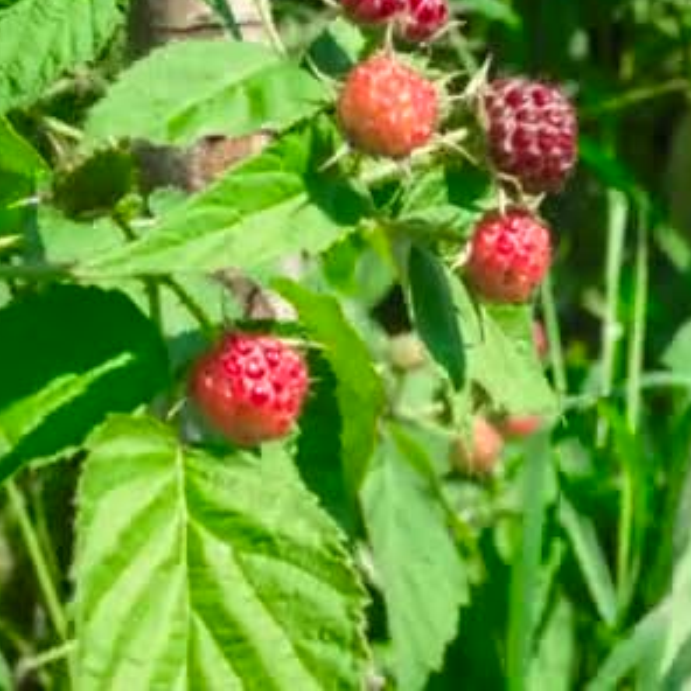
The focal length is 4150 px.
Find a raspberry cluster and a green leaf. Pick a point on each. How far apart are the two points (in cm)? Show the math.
Raspberry cluster: pixel (405, 131), depth ≈ 46.3 cm
Green leaf: pixel (250, 215), depth ≈ 46.2 cm
Offset in the image plane ≈ 2.0 cm
Depth offset = 46.3 - 46.2 = 0.1 cm
Total distance = √(offset in the image plane² + depth offset²) = √(2.0² + 0.1²) = 2.0 cm
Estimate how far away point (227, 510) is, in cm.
48.2
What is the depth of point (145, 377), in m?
0.488
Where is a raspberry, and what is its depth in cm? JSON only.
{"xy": [250, 388], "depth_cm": 47.2}
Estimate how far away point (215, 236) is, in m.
0.456
